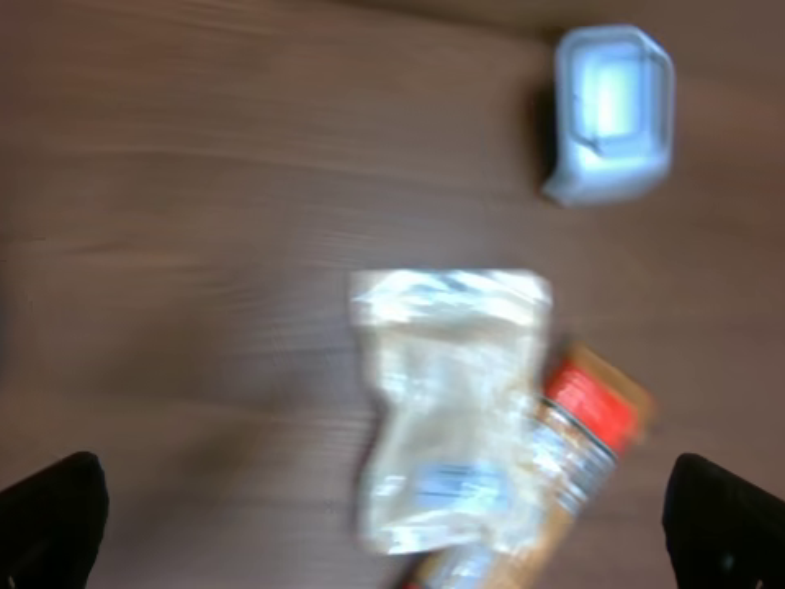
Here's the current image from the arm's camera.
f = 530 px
<question>Along the direction of approach, how far does the packet at (450, 324) lie ahead of the tips? I need it in cm.</question>
<answer>30.4</answer>
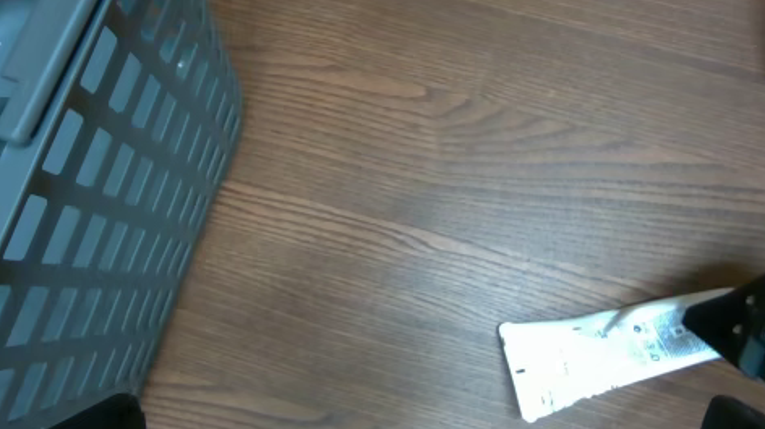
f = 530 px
<question>Along the direction of approach, how far does the grey plastic lattice basket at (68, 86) lie ahead of the tips? I need it in cm.</question>
<answer>12.3</answer>
